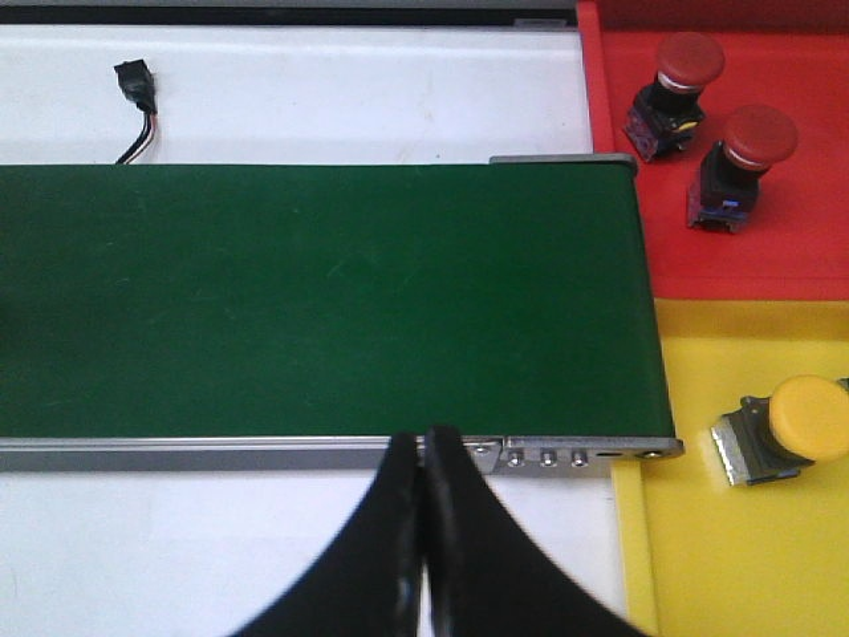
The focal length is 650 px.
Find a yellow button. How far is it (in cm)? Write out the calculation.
Position in the image: (789, 425)
Edge pixels: (808, 374), (808, 458)
Size in the image = 458 − 374 = 84 px
True size ≈ 3.7 cm
Distance = focal length × true size / size in the image = 650 × 3.7 / 84 = 28.6 cm
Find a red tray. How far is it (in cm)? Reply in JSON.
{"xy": [783, 226], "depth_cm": 41.1}
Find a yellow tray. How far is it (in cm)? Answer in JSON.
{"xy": [743, 558], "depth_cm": 33.0}
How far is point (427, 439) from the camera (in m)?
0.109
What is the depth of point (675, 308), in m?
0.364
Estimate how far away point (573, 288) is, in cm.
32.4
